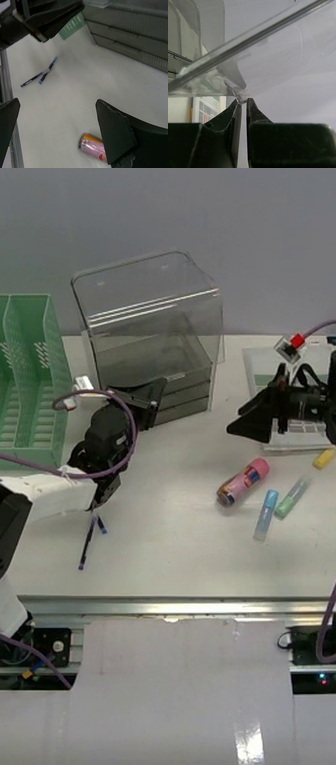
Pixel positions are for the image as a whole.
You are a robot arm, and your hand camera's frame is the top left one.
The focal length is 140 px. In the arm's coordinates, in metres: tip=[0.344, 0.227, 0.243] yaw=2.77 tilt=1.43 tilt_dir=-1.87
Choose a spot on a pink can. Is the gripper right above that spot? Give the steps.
Pink can: at (93, 146)
Spot straight below the gripper: (105, 136)
Error right in the image ~ -0.019 m
Error up in the image ~ -0.026 m
Image right, in the arm's axes = (cos(yaw), sin(yaw)) = (cos(2.77), sin(2.77)) = (-0.932, 0.363)
Image up, in the arm's axes = (-sin(yaw), cos(yaw)) = (-0.363, -0.932)
Move = error right * image right + error up * image up = -0.019 * (-0.932, 0.363) + (-0.026) * (-0.363, -0.932) = (0.027, 0.017) m
Goal = tip + move = (0.344, 0.227) + (0.027, 0.017) = (0.371, 0.244) m
Length of the move = sqrt(0.027**2 + 0.017**2) = 0.032 m
Lined up (within 0.02 m)? 0.032 >= 0.02, so no
